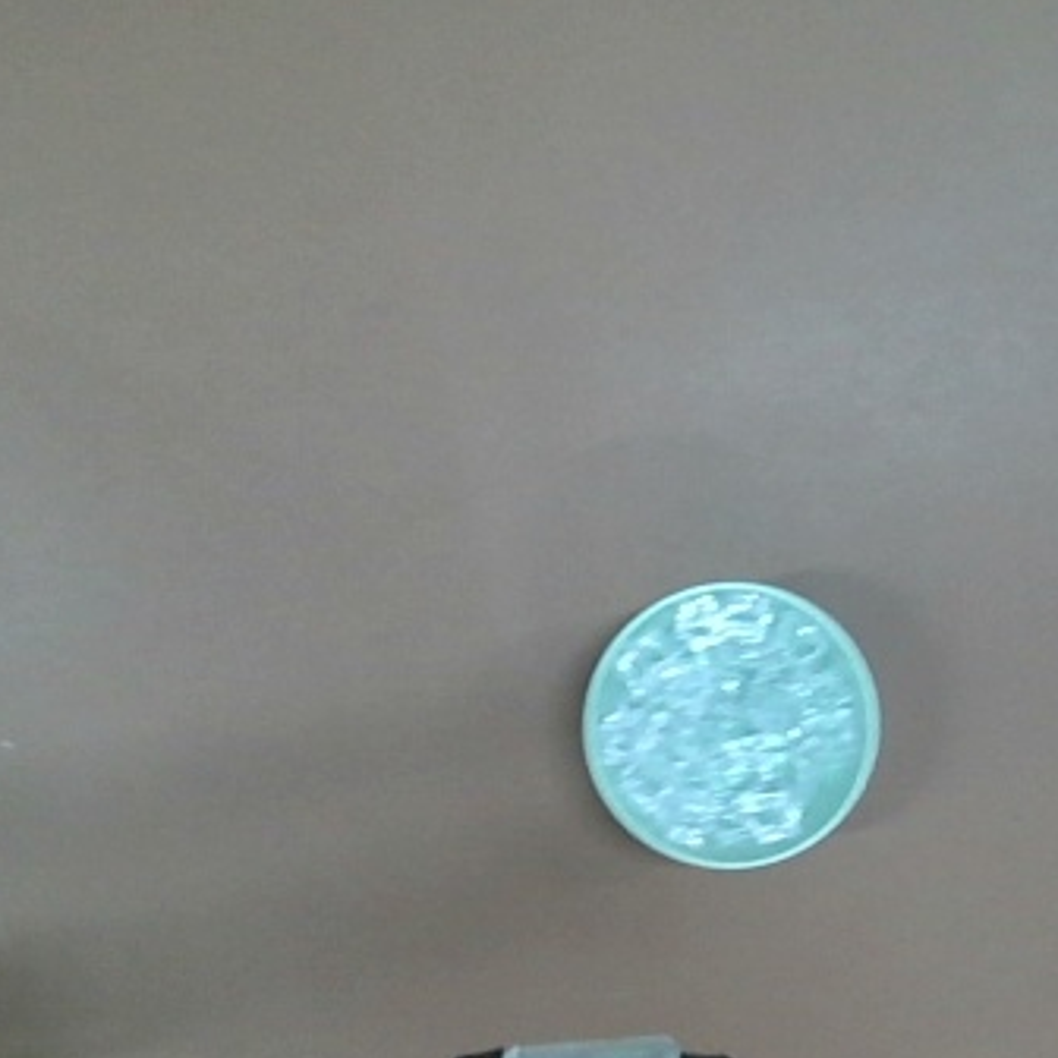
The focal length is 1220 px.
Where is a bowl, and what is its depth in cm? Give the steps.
Pixel: (728, 725)
Opposite edges: (584, 727), (880, 727)
Size in pixels = 880 - 584 = 296 px
Actual size ≈ 13.8 cm
Distance from the camera = focal length × actual size / size in pixels = 1220 × 13.8 / 296 = 56.9 cm
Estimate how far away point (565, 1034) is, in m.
0.639
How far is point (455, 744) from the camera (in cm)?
62.0
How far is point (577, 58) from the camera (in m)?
0.574
